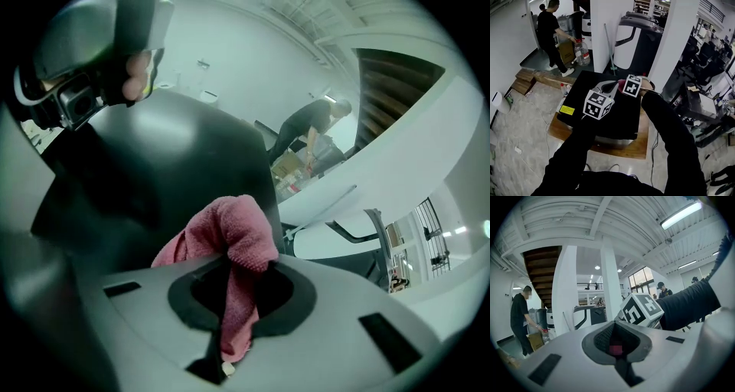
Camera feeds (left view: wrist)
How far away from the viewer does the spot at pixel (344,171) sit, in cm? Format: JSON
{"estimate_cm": 71.2}
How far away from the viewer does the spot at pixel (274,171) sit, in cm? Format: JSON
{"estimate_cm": 213.1}
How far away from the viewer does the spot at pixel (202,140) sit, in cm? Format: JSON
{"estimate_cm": 19.8}
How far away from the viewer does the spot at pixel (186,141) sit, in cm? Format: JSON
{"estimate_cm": 17.9}
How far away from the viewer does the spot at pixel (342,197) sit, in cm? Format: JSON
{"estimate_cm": 84.4}
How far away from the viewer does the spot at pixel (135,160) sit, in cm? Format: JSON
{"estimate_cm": 12.4}
